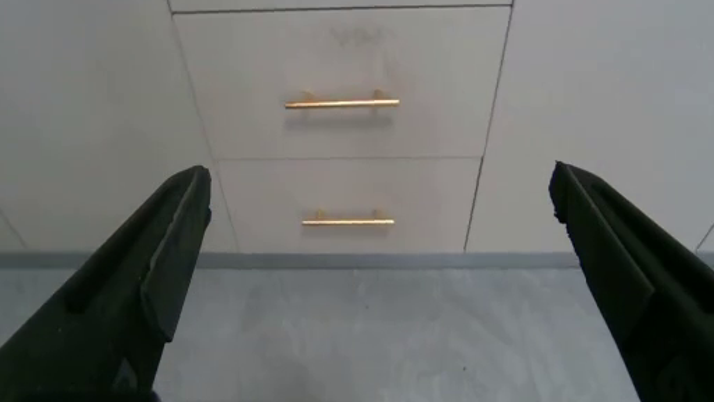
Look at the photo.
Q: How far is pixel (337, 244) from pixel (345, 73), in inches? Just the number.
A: 14.4
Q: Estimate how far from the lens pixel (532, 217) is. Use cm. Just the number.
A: 84.4
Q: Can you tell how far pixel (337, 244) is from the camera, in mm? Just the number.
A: 878
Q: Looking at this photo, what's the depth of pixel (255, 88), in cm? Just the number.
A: 63.2
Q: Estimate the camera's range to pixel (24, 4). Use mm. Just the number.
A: 552
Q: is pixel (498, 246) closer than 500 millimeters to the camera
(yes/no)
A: no
